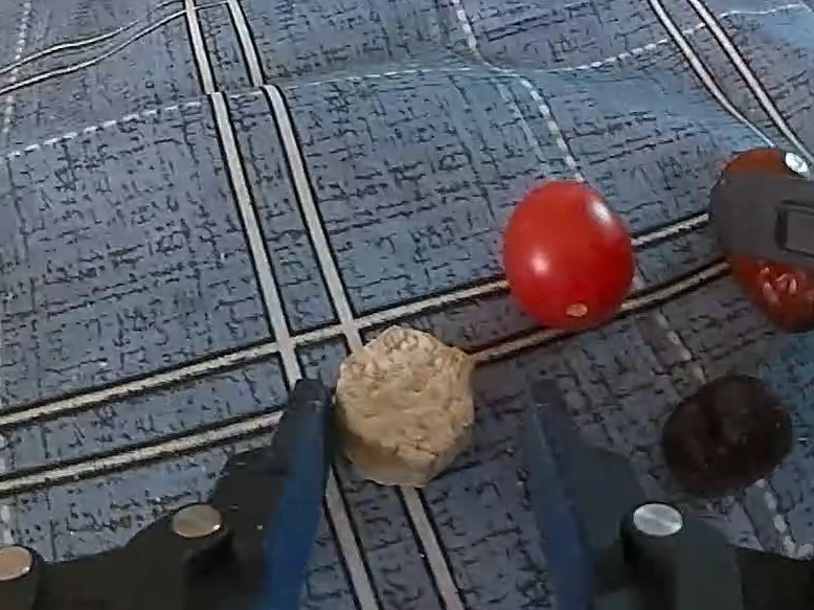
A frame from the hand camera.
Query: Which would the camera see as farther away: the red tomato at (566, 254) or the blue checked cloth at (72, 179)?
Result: blue checked cloth
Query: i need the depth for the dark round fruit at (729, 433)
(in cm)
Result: 10.8
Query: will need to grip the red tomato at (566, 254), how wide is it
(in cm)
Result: 2.7
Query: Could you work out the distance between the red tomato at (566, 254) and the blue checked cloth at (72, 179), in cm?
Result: 12.0
